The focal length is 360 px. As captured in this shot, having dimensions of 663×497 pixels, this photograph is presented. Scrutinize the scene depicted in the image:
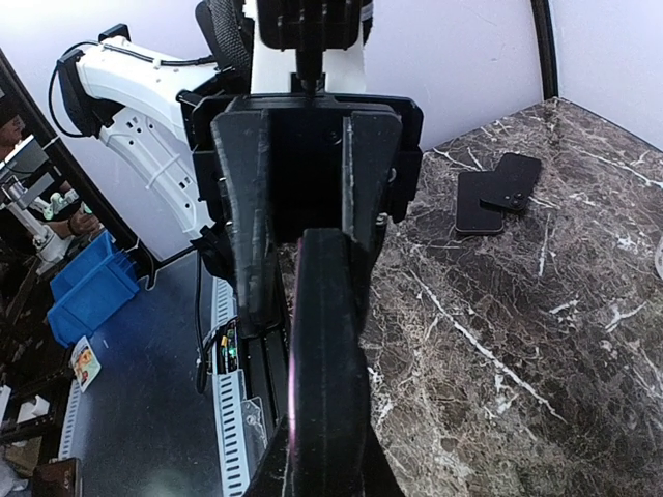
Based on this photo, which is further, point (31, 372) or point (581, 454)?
point (31, 372)

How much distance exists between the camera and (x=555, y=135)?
549mm

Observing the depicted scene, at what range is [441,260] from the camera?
46.3 centimetres

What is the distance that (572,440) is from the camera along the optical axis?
0.243 metres

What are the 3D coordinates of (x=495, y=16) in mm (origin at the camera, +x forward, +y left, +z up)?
(565, -360, 483)

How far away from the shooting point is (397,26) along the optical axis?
553mm

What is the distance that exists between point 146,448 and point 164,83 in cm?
46.4

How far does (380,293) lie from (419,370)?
12.7cm

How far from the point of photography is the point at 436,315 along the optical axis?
16.09 inches

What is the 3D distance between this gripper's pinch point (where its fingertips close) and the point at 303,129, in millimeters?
106

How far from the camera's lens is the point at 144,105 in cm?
28.7

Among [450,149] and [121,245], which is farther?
[121,245]

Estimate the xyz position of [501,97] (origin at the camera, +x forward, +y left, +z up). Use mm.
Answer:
(680, -405, 341)

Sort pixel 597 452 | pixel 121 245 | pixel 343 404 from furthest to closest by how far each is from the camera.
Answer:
pixel 121 245 → pixel 597 452 → pixel 343 404

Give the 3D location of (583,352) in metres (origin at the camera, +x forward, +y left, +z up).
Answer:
(0.295, -0.277, -0.109)

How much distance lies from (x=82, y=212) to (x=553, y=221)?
4.045 feet

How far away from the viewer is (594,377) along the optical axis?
273mm

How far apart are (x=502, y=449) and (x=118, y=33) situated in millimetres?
596

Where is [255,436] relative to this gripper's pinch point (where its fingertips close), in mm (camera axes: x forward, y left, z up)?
(281, 79, -169)

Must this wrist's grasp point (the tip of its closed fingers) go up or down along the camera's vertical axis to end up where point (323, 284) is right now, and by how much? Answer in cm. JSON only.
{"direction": "up", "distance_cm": 4.5}

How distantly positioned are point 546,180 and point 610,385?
1.120 feet

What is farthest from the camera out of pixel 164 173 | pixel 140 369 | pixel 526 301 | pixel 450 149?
pixel 450 149

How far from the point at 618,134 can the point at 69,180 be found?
1.051 meters

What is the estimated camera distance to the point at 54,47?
1.382 feet

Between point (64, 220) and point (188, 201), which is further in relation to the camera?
point (64, 220)

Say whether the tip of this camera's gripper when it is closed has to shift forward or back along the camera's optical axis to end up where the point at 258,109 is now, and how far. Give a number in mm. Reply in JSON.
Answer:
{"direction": "forward", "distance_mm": 33}

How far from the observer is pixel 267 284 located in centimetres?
9.3
